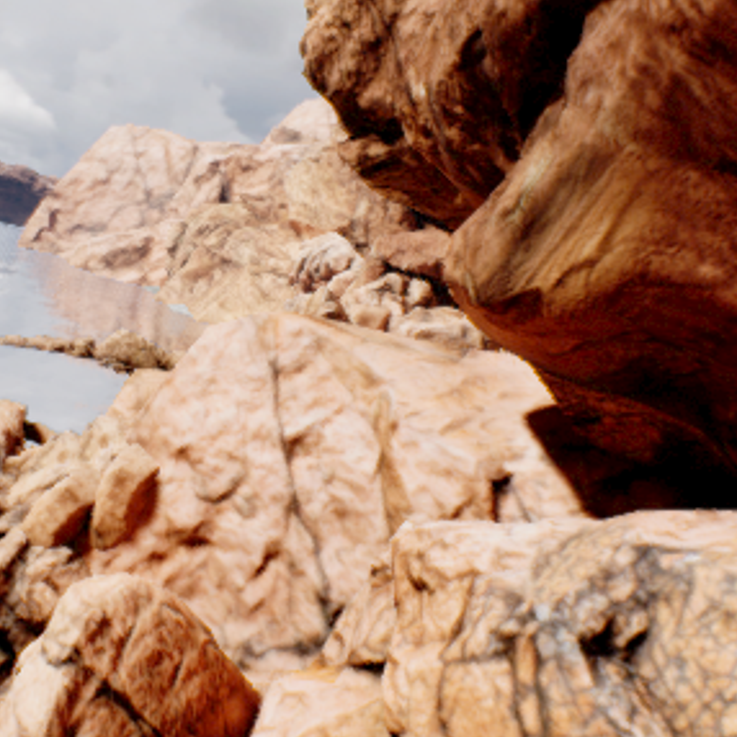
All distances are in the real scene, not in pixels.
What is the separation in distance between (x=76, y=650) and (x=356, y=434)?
7.35 m

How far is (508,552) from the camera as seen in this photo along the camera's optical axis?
13.2 metres

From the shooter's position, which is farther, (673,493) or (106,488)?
(106,488)

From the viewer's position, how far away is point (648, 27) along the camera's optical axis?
9.98m

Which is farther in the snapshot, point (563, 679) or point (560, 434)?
point (560, 434)

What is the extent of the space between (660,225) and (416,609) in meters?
7.10

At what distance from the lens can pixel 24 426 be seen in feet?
81.3

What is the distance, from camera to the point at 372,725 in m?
14.9

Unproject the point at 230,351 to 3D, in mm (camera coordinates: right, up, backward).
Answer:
(-3400, 439, -19728)

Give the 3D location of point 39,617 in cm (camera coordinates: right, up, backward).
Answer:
(-744, -556, -1827)

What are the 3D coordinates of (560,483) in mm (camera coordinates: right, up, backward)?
(3173, -1898, -16055)

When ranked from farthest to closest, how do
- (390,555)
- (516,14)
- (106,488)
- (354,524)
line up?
(106,488)
(354,524)
(390,555)
(516,14)

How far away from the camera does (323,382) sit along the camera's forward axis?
19.0 metres

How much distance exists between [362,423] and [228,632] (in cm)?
547

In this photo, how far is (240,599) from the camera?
740 inches

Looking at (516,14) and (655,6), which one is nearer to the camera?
(655,6)

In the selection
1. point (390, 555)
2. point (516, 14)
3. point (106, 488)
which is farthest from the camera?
point (106, 488)

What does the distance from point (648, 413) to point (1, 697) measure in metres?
14.2

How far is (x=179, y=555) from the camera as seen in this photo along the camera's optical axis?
19.3m

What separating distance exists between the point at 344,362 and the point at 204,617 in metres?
6.49

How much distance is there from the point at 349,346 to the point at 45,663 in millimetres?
9085

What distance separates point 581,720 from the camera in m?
10.9

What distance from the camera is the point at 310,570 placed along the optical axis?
60.3 ft
